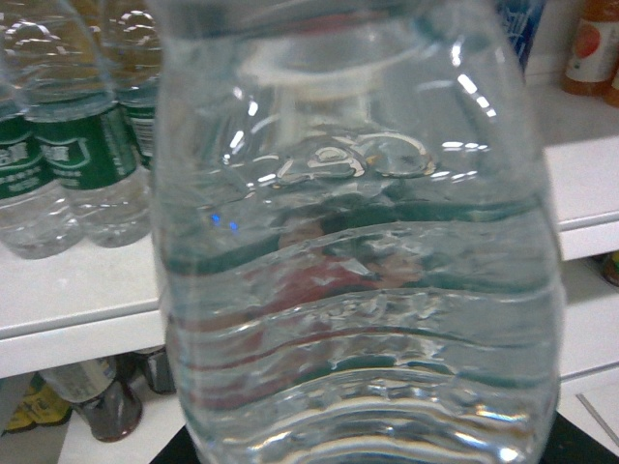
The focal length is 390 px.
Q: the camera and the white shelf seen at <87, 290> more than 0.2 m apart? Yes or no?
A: yes
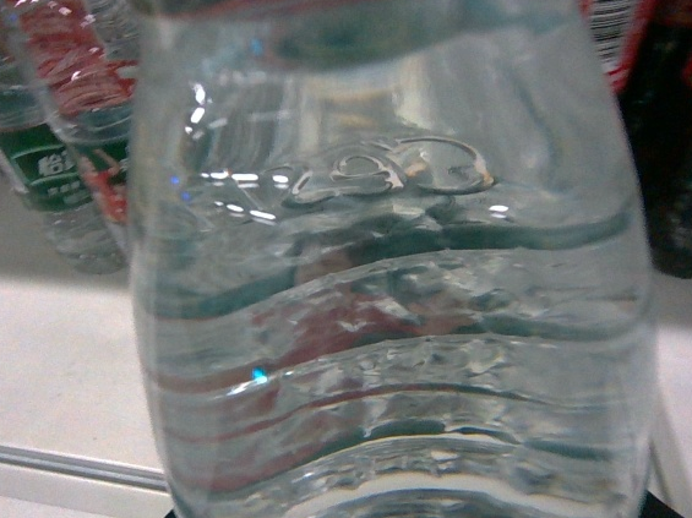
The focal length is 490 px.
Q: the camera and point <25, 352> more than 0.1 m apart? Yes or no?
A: yes
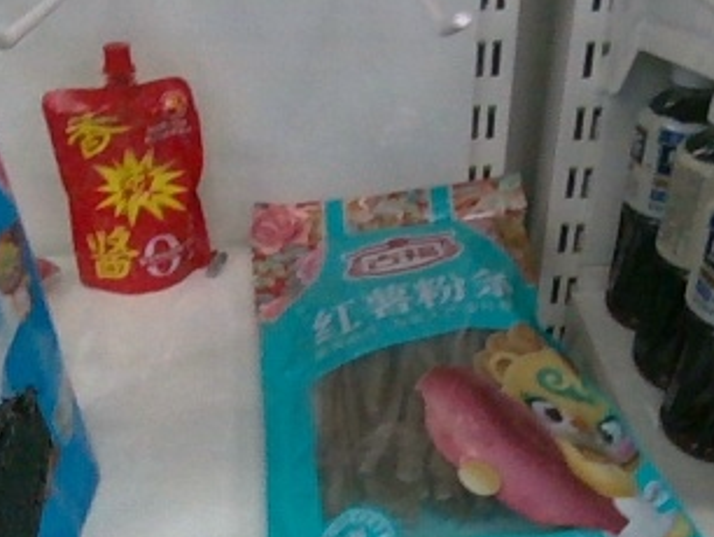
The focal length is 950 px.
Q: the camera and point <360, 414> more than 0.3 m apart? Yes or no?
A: yes
